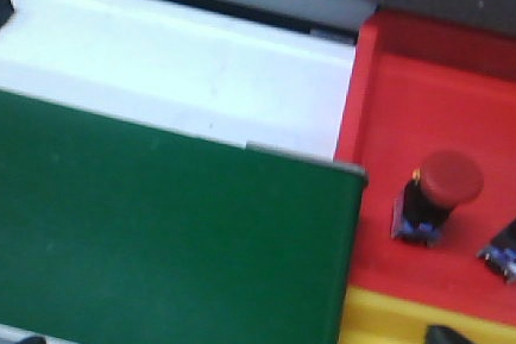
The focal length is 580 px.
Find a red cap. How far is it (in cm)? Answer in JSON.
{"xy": [448, 175], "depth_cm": 35.5}
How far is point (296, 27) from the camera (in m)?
0.513
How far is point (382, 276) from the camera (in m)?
0.372
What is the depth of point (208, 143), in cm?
36.3
